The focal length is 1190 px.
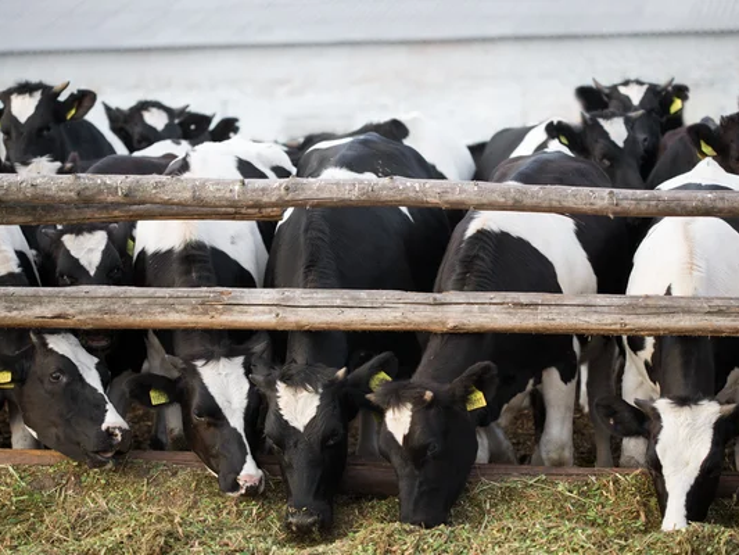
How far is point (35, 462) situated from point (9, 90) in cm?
457

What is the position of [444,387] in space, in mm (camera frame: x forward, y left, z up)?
(5765, -362, -533)

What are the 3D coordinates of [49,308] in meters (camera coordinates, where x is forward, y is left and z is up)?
(5.81, 1.56, -0.15)

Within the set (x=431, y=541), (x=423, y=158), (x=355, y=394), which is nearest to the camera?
(x=431, y=541)

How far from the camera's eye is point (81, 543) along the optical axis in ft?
17.5

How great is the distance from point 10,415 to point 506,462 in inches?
118

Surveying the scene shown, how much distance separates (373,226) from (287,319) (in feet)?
4.96

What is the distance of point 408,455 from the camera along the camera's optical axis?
220 inches

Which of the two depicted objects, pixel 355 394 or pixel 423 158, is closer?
pixel 355 394

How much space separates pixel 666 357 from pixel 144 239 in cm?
319

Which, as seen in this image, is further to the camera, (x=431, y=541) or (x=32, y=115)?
(x=32, y=115)

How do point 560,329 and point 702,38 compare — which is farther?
point 702,38

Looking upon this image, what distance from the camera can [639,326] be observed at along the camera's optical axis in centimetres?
557

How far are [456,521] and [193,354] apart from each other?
1.70 m

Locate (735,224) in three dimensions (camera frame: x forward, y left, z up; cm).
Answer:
(685, -210, 31)

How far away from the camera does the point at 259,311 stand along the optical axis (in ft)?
18.7

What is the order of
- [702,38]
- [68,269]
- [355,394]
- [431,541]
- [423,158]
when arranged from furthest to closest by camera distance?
[702,38] > [423,158] > [68,269] > [355,394] > [431,541]

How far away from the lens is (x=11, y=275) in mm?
6958

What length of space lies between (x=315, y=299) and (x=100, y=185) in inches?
44.8

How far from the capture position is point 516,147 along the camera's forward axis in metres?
9.86

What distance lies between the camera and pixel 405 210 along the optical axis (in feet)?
24.8

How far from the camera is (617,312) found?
5.59 metres

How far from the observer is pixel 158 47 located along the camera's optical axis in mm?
16971
